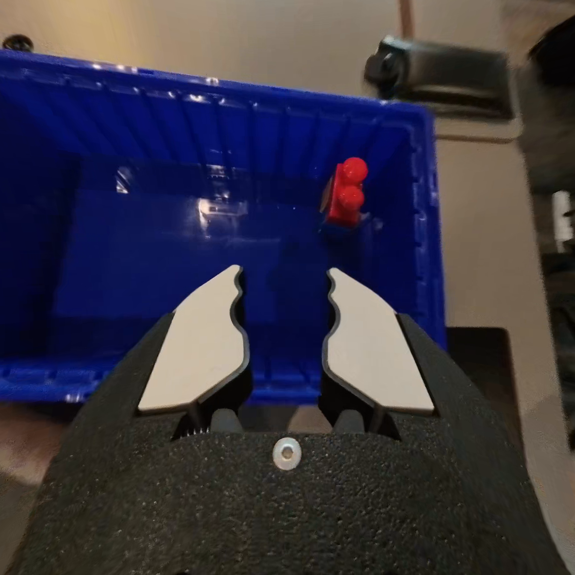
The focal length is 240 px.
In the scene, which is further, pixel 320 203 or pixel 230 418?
pixel 320 203

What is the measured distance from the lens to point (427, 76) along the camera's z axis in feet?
1.130

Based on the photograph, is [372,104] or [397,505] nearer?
[397,505]

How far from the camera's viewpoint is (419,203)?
8.95 inches

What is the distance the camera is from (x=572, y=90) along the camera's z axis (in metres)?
1.394

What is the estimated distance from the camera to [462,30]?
38.1cm

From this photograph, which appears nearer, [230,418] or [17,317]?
[230,418]

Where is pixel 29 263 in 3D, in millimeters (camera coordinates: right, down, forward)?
(-267, -25, 249)

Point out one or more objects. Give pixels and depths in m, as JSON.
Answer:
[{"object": "red two-stud block", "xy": [343, 196], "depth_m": 0.233}, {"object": "blue plastic bin", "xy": [423, 236], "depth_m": 0.223}]

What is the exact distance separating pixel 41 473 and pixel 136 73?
35.9 cm

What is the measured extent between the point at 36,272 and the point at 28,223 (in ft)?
0.163

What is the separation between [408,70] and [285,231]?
29.6 centimetres

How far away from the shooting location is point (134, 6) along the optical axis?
0.331 metres

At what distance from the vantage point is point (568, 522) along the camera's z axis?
0.288 meters

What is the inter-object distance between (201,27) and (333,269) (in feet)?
1.435

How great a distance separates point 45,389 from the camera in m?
0.171

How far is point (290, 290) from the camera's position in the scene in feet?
0.969

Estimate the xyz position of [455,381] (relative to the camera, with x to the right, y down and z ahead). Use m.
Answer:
(0.046, 0.026, 0.067)
